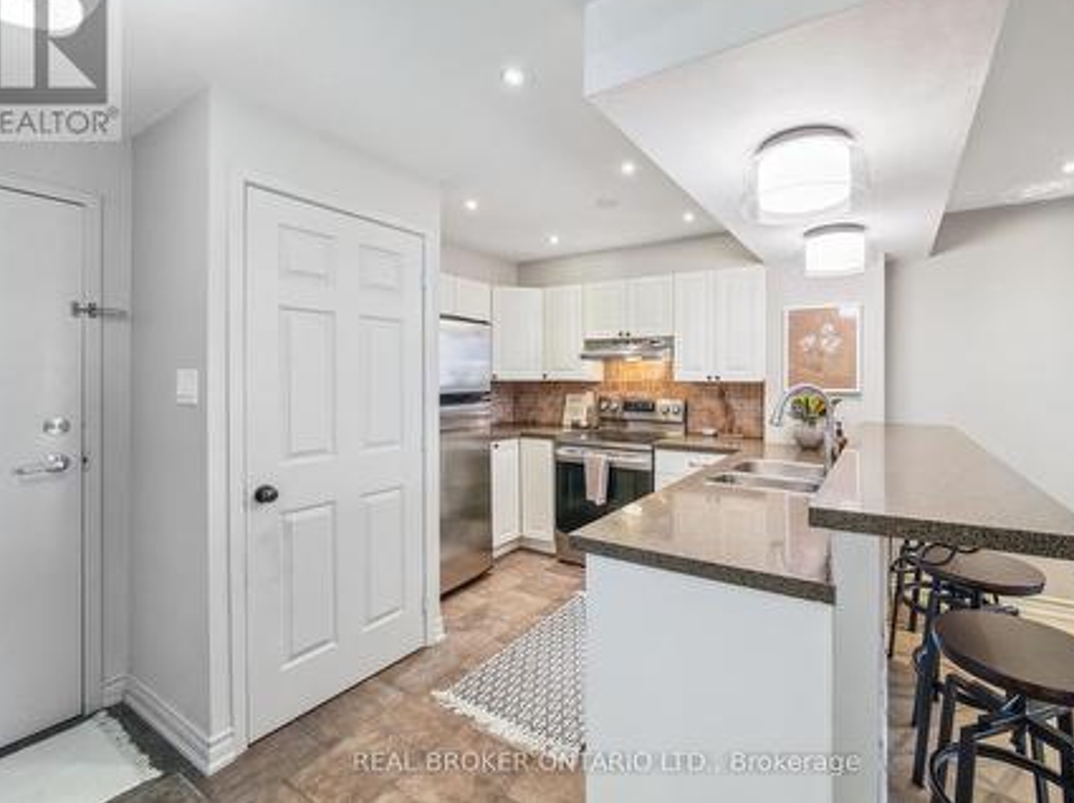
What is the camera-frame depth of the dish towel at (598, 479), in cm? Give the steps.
Edges: (596, 452), (596, 505)
Physical size parallel to the image plane ≈ 38.3 cm
Apparent size = 505 - 452 = 53 px
Focal length ≈ 500 px
Depth = focal length · physical size / apparent size = 500 · 38.3 / 53 = 361.3 cm
